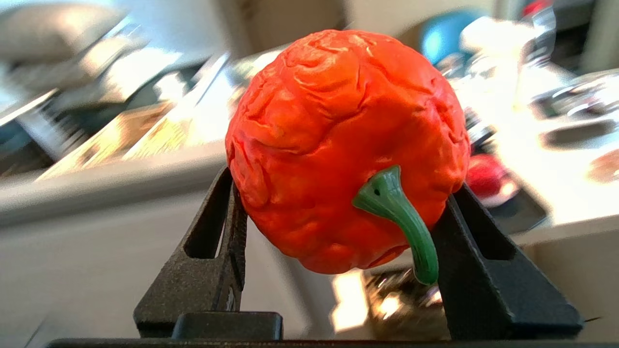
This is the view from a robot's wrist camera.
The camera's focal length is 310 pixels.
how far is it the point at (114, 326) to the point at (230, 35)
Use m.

My estimate is 2.099 meters.

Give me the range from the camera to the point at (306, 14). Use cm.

Its depth is about 243.6 centimeters.

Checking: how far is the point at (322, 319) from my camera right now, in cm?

Depth: 42.5 centimeters.

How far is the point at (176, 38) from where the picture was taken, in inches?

The point at (176, 38) sits about 84.2 inches away.

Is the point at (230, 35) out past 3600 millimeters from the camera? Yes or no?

No.

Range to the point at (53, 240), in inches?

About 13.5 inches.

